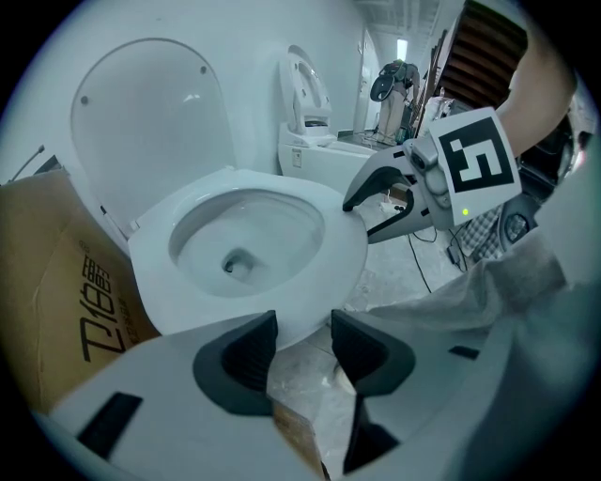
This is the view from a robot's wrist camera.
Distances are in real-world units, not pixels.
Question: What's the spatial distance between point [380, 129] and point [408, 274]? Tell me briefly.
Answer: Around 245.8 cm.

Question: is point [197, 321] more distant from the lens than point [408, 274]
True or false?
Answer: False

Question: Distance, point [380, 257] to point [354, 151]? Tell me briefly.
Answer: 68.4 cm

